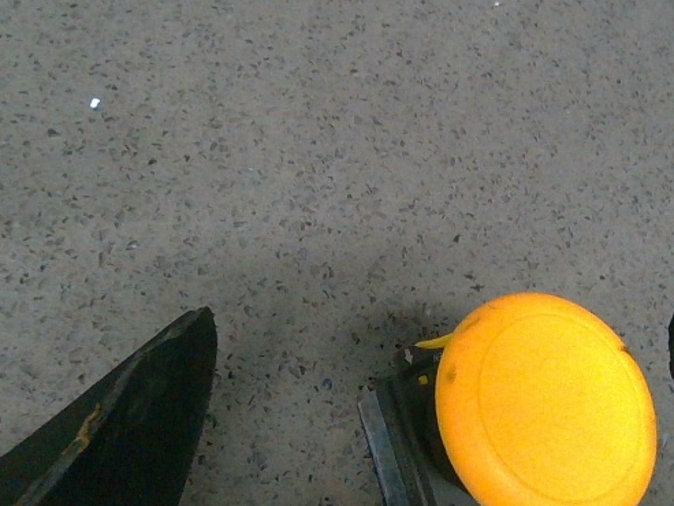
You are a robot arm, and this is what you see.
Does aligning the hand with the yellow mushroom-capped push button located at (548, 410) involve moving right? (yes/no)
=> yes
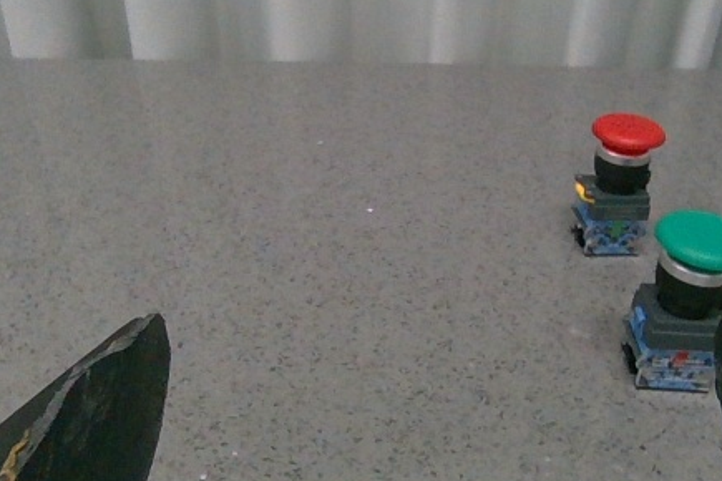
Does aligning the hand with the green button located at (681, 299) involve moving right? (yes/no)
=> yes
